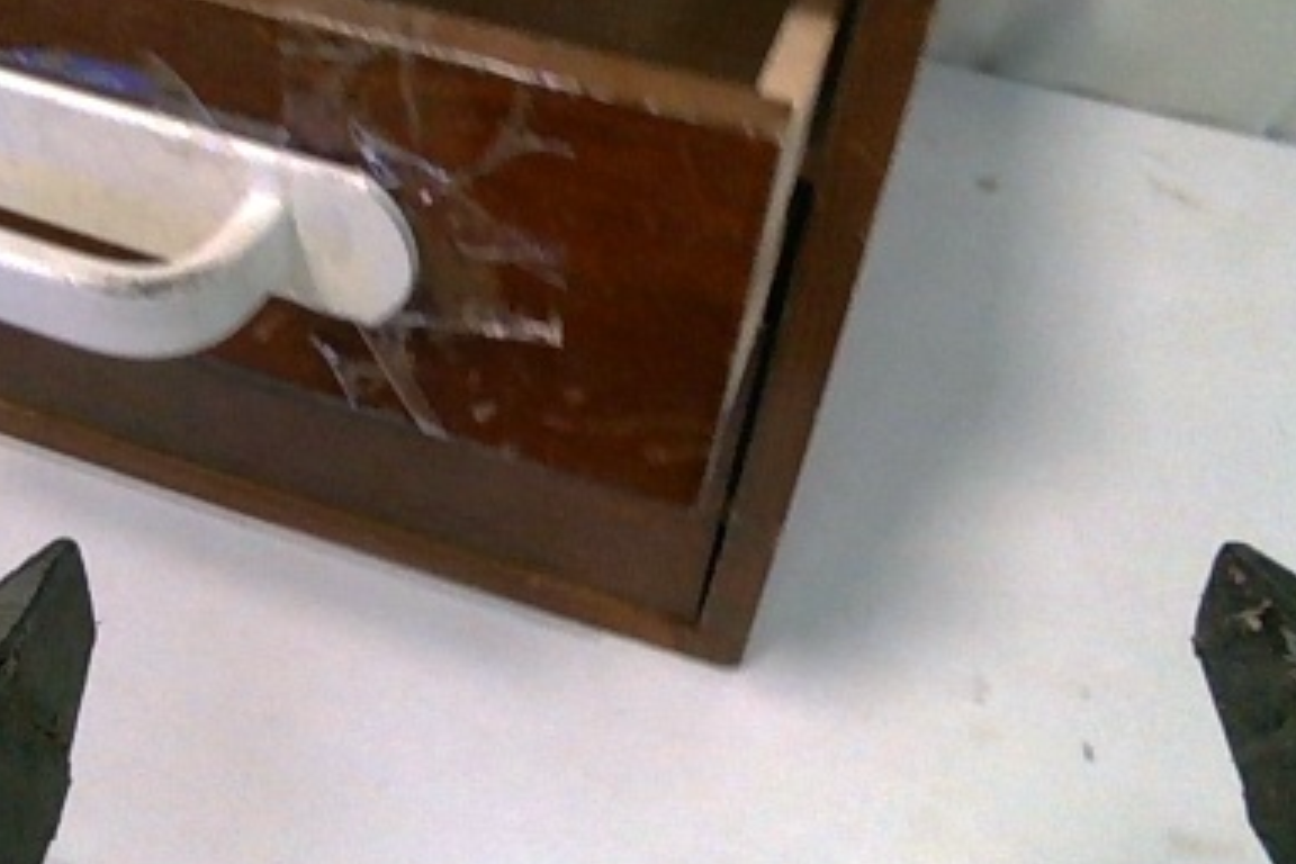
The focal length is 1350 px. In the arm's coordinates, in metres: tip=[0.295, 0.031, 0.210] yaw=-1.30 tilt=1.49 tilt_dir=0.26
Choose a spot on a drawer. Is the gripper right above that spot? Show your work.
Drawer: at (578, 210)
Spot straight below the gripper: below the picture
Error right in the picture ≈ 0.004 m
Error up in the picture ≈ 0.103 m
Picture right, in the arm's axes = (cos(yaw), sin(yaw)) = (cos(-1.30), sin(-1.30)) = (0.267, -0.964)
Picture up, in the arm's axes = (-sin(yaw), cos(yaw)) = (0.964, 0.267)
Move = error right × picture right + error up × picture up = 0.004 × (0.267, -0.964) + 0.103 × (0.964, 0.267) = (0.100, 0.024) m
Goal = tip + move = (0.295, 0.031) + (0.100, 0.024) = (0.395, 0.055) m
Length of the move = √(0.100² + 0.024²) = 0.103 m
Lined up (within 0.02 m)? 0.103 ≥ 0.02, so no
